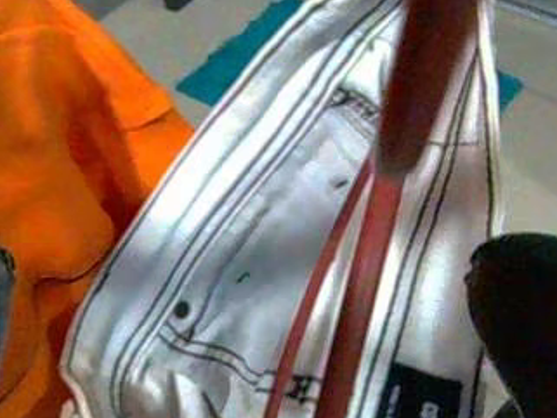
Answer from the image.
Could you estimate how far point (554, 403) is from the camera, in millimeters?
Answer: 86 millimeters
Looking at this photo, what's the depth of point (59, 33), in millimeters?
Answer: 258 millimeters
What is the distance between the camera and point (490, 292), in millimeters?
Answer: 98 millimeters
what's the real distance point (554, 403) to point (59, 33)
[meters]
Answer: 0.225 meters
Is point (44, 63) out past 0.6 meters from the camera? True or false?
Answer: false
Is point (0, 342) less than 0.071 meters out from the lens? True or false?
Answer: false
